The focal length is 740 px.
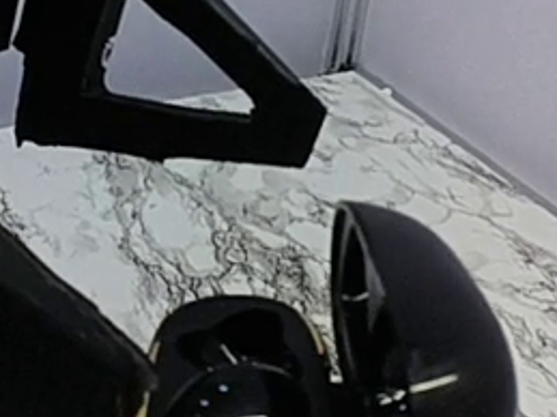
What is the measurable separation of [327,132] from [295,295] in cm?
26.7

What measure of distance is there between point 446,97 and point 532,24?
154mm

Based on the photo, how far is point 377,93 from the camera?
876 millimetres

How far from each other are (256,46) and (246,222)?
47.8 centimetres

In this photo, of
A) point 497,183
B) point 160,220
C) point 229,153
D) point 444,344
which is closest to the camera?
point 444,344

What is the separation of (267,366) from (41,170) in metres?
0.59

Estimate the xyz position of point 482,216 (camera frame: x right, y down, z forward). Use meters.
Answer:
(0.194, 0.009, 0.689)

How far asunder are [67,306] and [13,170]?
1.986ft

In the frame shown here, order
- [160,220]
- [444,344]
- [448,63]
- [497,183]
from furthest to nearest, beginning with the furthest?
[448,63] → [497,183] → [160,220] → [444,344]

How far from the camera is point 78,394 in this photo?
0.251ft

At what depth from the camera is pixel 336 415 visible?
0.09 metres

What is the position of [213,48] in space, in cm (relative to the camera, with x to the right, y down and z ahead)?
(-1.4, -3.4, 15.6)

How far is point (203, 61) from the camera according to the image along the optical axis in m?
0.86

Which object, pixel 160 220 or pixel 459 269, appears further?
pixel 160 220

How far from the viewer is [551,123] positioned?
0.72 m

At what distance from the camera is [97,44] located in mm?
171

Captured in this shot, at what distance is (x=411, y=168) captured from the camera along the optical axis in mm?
743

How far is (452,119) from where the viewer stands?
843 mm

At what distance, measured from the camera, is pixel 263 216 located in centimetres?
64.0

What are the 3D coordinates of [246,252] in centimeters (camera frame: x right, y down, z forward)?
(-2.6, 3.5, 59.5)

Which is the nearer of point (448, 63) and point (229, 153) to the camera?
point (229, 153)

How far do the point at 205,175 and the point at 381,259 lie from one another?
23.55 inches
